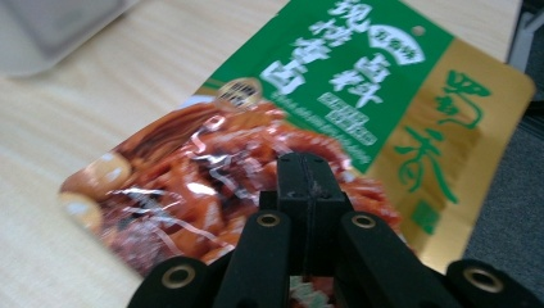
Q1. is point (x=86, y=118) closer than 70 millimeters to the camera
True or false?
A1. false

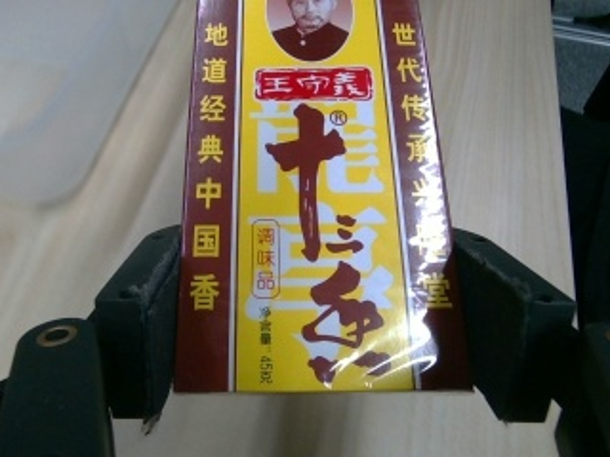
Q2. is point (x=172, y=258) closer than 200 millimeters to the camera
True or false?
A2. true

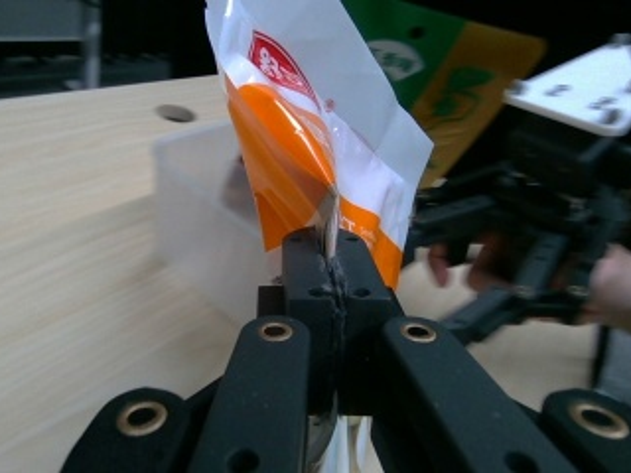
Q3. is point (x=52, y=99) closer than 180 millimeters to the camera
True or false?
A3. false

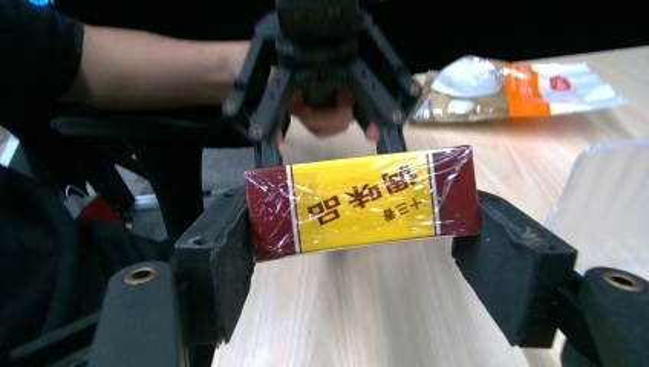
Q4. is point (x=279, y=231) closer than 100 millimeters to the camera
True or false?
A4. true

